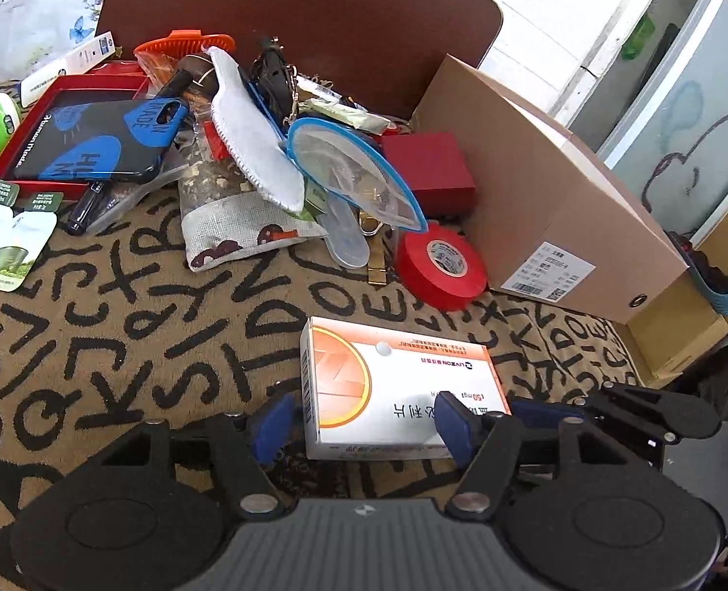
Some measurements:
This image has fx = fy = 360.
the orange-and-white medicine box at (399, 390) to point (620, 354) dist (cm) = 29.3
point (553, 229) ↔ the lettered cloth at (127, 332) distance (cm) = 26.5
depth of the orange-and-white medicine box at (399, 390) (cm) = 15.4
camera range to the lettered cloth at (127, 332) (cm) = 14.5
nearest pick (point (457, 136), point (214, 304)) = point (214, 304)
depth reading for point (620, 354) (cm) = 30.3
